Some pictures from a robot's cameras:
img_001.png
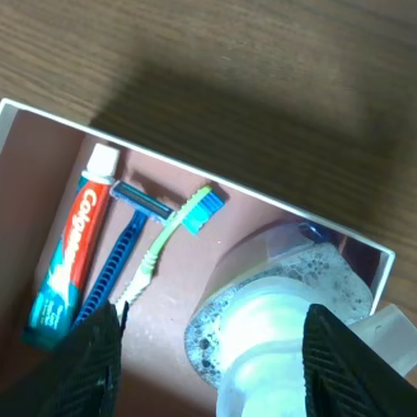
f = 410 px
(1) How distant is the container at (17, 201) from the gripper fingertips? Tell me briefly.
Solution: About 174 mm.
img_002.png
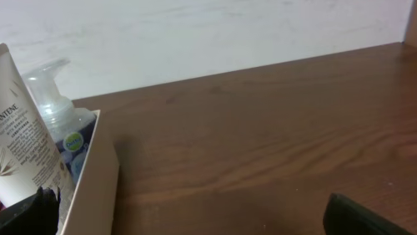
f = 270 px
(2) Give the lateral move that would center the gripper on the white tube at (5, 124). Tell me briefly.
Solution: 129 mm to the left, roughly.
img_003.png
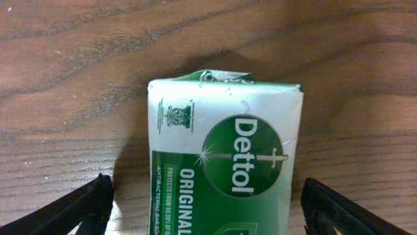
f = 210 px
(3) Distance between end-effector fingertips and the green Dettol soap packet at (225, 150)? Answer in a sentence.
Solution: The green Dettol soap packet at (225, 150) is 36 mm away.
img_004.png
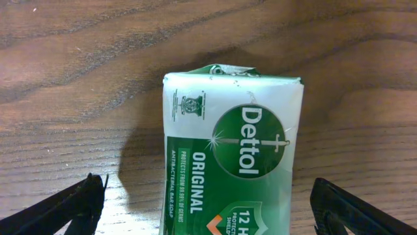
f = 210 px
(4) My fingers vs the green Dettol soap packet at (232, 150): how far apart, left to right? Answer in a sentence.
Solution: That's 10 mm to the right.
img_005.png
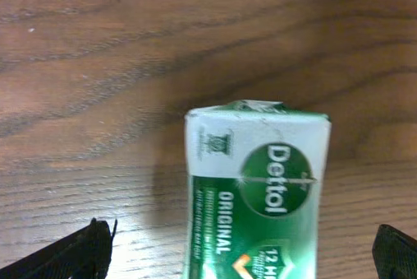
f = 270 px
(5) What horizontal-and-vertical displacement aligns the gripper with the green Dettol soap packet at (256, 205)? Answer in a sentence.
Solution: 6 mm to the right and 12 mm up should do it.
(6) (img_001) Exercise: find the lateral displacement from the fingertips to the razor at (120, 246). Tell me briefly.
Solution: About 61 mm to the left, I think.
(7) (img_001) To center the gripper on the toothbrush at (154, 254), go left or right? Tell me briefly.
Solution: Easy: left.
